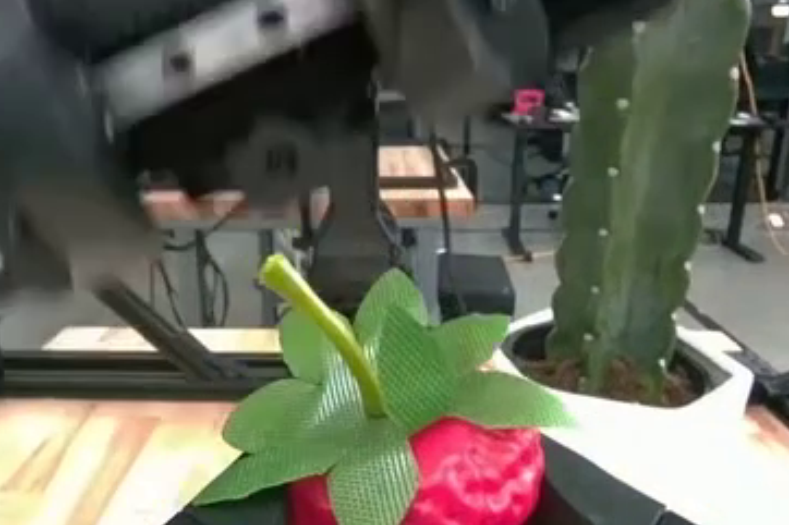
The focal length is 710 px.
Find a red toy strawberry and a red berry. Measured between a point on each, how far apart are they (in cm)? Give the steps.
Red toy strawberry: pixel (393, 430), depth: about 8.4 cm
Red berry: pixel (480, 465), depth: about 8.1 cm
Difference in the image plane: about 1.1 cm
Depth difference = 8.4 - 8.1 = 0.3 cm
Straight-line distance = sqrt(difference in the image plane^2 + depth difference^2) = sqrt(1.1^2 + 0.3^2) = 1.1 cm
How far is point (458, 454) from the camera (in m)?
0.081
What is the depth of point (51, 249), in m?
0.133
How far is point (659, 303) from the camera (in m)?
0.354
